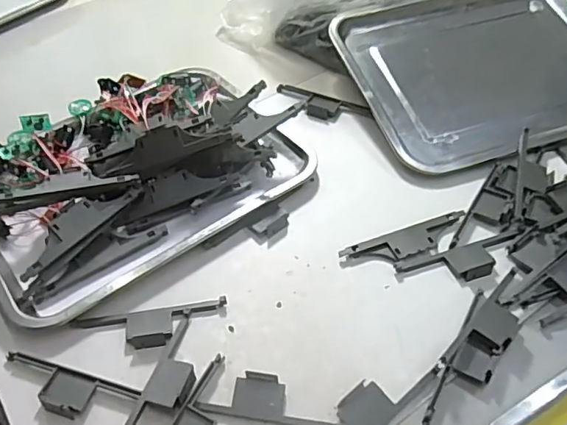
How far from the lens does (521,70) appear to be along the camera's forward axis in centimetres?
73.1

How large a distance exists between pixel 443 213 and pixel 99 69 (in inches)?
20.48

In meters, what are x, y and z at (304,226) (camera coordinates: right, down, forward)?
(0.021, 0.014, 0.552)

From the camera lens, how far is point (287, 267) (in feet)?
1.69

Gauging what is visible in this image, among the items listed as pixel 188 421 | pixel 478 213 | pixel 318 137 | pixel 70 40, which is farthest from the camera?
pixel 70 40

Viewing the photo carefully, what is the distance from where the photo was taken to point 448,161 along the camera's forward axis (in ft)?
2.00

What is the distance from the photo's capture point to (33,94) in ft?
2.37

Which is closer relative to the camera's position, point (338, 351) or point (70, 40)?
point (338, 351)

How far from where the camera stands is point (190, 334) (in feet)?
1.52

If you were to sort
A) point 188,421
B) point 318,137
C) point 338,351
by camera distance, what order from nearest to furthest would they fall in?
point 188,421 → point 338,351 → point 318,137

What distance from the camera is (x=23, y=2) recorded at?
855 mm

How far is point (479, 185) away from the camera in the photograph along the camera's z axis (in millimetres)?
581

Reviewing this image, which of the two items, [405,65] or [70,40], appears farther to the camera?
[70,40]

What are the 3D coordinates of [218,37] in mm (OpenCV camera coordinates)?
(-98, -266, 800)

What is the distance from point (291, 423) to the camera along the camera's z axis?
1.351 ft

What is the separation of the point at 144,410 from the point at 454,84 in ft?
1.79

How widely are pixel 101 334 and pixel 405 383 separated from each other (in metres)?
0.26

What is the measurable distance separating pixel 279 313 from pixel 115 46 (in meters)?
0.52

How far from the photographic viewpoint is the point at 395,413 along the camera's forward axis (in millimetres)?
418

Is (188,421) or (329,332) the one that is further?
(329,332)

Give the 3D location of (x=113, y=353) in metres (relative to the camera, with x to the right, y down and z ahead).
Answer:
(-0.147, 0.121, 0.450)

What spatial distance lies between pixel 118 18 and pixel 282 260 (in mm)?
547

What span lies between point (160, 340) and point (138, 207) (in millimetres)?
153
